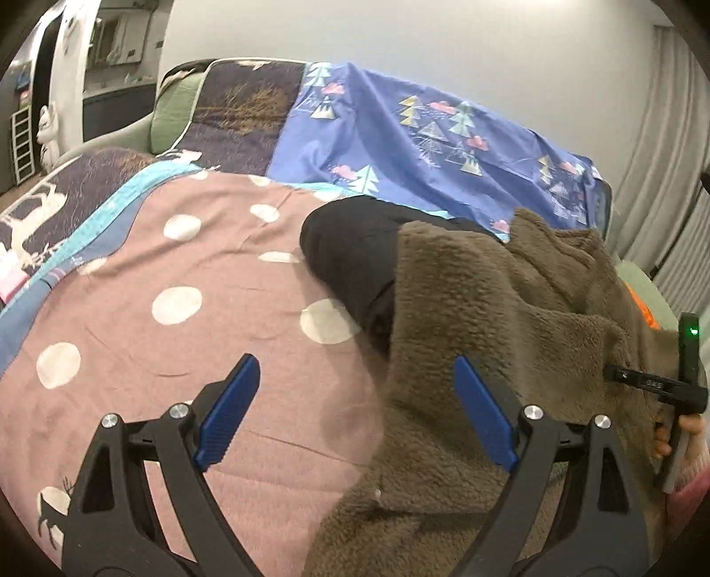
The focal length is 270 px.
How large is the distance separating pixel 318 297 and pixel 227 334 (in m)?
0.120

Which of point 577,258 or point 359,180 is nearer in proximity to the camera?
point 577,258

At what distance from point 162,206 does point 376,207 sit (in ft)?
1.258

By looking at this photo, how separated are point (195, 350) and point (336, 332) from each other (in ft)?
0.522

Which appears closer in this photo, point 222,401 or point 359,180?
point 222,401

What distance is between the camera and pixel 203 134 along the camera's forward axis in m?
0.827

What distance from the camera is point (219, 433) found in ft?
0.228

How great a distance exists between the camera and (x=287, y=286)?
35.2 cm

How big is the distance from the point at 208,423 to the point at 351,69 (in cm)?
110.0

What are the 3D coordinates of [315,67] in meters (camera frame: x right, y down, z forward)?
(-0.156, -0.813, 0.789)

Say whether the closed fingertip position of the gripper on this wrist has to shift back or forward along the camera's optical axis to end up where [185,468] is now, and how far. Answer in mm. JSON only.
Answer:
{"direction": "back", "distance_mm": 85}

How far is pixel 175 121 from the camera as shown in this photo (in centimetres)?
83.0

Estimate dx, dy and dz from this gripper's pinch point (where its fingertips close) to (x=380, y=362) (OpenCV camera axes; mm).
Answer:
(25, 47, 145)

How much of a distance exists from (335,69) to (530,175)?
0.848 meters

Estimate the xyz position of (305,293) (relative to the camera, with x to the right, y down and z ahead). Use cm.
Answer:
(-6.4, 1.2, 34.1)

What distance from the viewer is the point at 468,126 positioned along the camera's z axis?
0.828 m

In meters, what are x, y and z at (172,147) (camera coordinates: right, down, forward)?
(-0.725, -0.536, 0.802)

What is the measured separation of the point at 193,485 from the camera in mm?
41

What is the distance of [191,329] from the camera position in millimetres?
270

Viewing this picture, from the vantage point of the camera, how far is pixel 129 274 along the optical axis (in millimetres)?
303

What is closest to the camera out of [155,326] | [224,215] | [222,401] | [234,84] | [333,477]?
[222,401]

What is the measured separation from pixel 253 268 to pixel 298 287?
8.4 centimetres

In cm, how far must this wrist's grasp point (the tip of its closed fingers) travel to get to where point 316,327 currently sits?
17.8

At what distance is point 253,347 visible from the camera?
27.0 centimetres

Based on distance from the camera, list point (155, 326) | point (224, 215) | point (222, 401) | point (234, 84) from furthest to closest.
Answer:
point (234, 84)
point (224, 215)
point (155, 326)
point (222, 401)

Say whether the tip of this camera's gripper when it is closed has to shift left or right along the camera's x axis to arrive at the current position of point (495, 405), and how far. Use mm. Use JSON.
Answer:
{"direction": "right", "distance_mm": 45}
